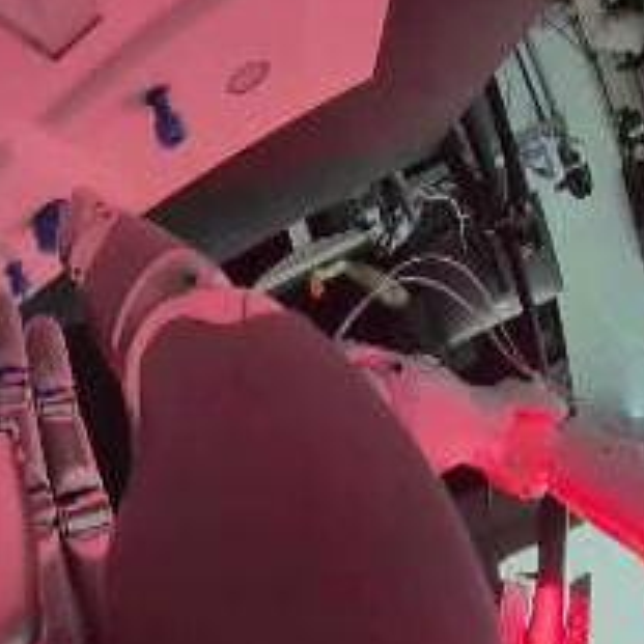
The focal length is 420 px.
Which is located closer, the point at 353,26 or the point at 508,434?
the point at 353,26

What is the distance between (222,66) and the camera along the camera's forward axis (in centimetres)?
18.2

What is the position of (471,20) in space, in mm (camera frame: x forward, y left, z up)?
(290, -120, 175)

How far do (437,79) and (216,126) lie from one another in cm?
24.1

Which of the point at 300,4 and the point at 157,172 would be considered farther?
the point at 157,172

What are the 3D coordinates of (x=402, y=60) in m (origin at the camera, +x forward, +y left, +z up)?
(0.306, -0.069, 0.154)

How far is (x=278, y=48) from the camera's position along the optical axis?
0.200m

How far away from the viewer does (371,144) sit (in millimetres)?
488

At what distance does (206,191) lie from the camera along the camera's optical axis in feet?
1.122

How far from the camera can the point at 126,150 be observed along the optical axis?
0.646 feet

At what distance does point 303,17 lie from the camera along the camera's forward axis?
18.8cm

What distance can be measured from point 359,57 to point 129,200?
168 millimetres

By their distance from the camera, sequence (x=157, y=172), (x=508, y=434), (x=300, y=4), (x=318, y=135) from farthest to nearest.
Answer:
(x=508, y=434)
(x=318, y=135)
(x=157, y=172)
(x=300, y=4)

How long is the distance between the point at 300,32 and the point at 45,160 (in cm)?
13.3

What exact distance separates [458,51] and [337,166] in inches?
7.70

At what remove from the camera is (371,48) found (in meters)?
0.259

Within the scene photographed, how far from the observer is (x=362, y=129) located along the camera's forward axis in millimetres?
413

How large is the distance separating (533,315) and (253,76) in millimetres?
631

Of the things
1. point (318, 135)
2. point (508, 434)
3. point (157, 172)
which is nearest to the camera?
point (157, 172)

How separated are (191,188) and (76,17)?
0.231m

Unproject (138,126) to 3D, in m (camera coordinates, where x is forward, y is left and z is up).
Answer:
(0.183, 0.082, 0.079)

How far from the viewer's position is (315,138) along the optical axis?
370 mm

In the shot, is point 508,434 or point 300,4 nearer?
point 300,4
